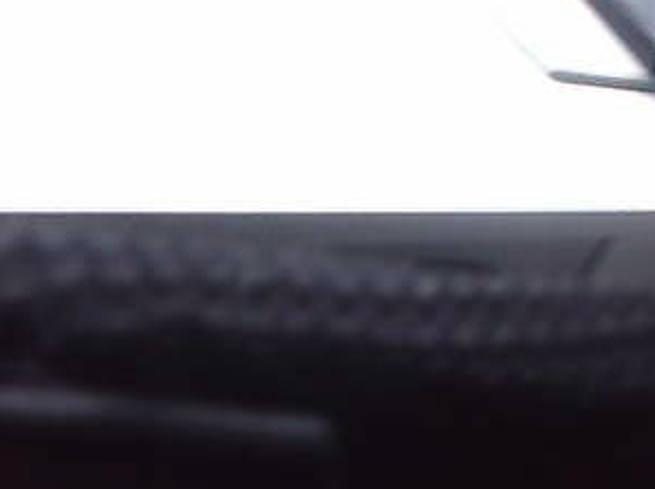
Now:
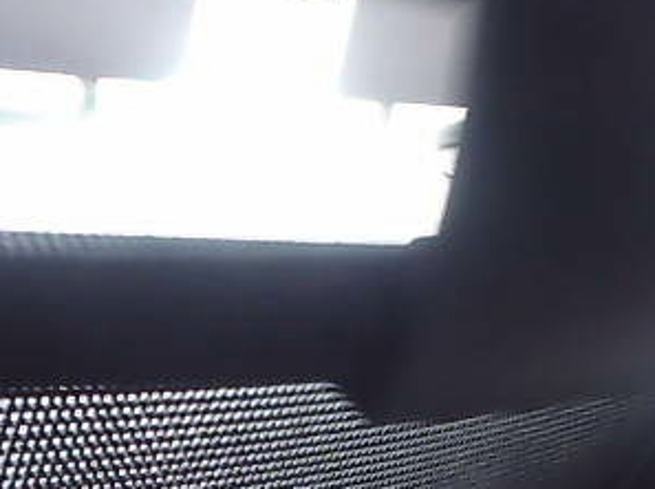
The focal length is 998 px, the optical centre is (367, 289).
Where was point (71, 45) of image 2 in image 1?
out of view
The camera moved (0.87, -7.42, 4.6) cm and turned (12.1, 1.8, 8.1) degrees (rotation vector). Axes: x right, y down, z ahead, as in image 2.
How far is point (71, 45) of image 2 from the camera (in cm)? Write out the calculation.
In image 1: out of view, so can't triangulate
Depth: about 103.3 cm
